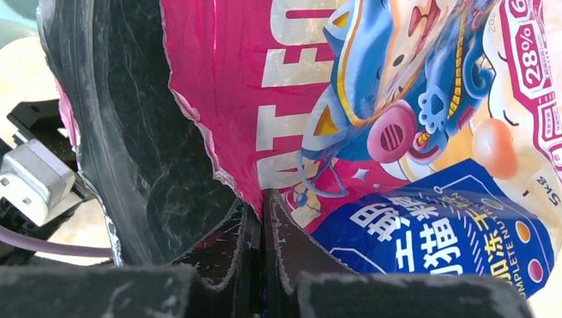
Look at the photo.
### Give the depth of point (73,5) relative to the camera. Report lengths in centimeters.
about 10.9 centimeters

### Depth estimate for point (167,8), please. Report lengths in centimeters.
about 11.0 centimeters

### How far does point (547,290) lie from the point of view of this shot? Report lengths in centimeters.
about 36.8 centimeters

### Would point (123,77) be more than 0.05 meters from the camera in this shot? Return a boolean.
true

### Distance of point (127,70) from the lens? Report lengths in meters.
about 0.120 meters

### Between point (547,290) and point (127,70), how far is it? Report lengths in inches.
about 16.8 inches

